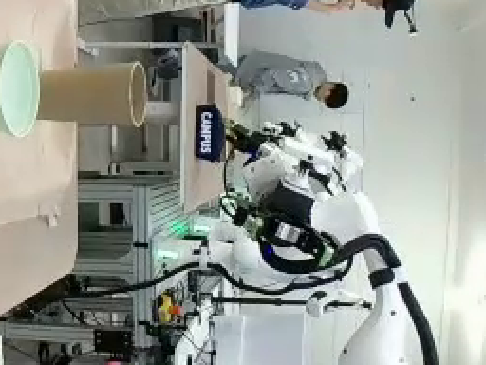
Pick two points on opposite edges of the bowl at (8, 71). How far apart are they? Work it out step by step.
Actual span ~ 10.0 cm
Edges: (6, 46), (6, 134)
Apparent span = 134 - 46 = 88 px
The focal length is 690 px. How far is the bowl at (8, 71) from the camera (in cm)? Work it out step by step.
Depth = focal length * actual span / apparent span = 690 * 10.0 / 88 = 78.4 cm
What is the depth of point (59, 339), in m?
2.601
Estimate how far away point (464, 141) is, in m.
5.283
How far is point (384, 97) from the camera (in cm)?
541.0
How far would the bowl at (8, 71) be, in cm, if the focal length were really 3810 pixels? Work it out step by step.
Depth = focal length * actual span / apparent span = 3810 * 10.0 / 88 = 433.0 cm
